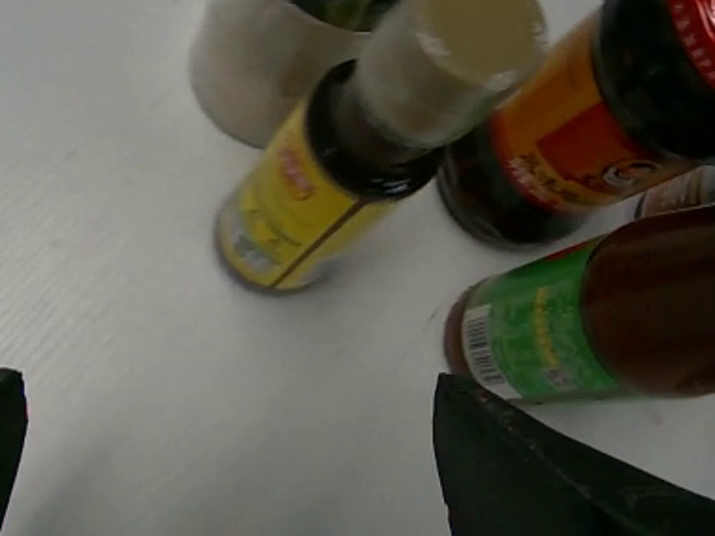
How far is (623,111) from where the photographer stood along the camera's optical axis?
0.220 meters

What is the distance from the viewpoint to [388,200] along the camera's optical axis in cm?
18.4

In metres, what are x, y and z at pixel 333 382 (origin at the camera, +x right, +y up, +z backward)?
(-0.009, -0.042, -0.273)

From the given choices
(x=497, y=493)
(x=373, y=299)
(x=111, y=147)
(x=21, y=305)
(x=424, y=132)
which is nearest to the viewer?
(x=497, y=493)

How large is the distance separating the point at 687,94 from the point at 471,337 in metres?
0.109

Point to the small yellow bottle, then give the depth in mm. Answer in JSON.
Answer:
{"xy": [313, 187], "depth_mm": 187}

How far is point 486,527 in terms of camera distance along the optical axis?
0.116 meters

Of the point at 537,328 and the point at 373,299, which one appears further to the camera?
the point at 373,299

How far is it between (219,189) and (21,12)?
9.7 centimetres

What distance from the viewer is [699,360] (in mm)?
195

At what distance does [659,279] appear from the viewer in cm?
20.1

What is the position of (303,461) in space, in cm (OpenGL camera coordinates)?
(-1.9, -6.9, -26.2)

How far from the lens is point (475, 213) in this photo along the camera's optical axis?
0.293 m

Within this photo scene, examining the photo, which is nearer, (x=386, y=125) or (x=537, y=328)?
(x=386, y=125)

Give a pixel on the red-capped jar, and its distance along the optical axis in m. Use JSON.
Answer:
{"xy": [661, 64], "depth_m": 0.202}

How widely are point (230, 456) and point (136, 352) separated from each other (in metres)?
0.049

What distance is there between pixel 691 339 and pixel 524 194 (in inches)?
3.63

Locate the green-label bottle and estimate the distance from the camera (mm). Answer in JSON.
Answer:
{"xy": [661, 299], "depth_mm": 199}

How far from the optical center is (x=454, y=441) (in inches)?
5.35

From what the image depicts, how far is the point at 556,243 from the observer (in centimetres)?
32.3
